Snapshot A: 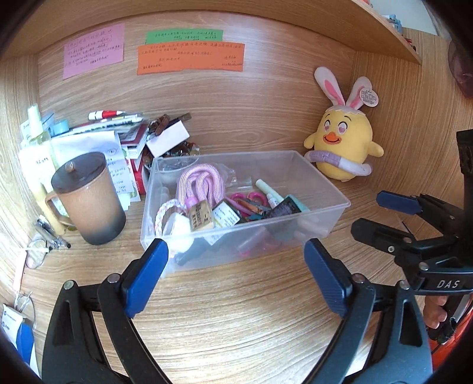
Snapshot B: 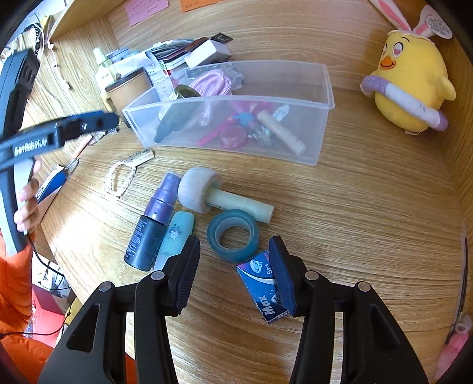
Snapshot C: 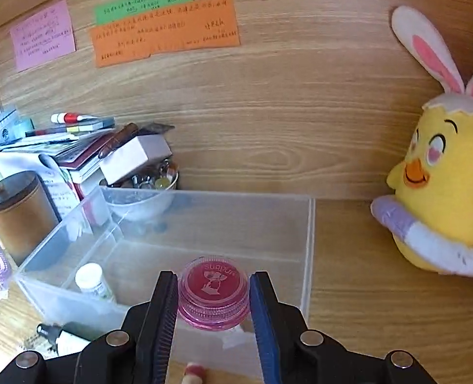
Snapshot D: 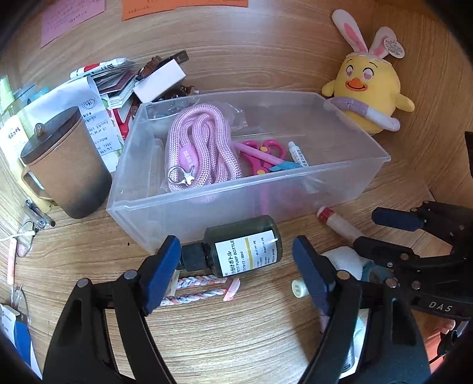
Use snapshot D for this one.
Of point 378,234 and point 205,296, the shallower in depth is point 205,296.
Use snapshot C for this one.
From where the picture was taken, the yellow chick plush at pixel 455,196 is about 0.21 m away.
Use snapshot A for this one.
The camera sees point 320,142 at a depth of 0.38 m.
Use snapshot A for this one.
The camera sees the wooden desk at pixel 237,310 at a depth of 0.17 m.
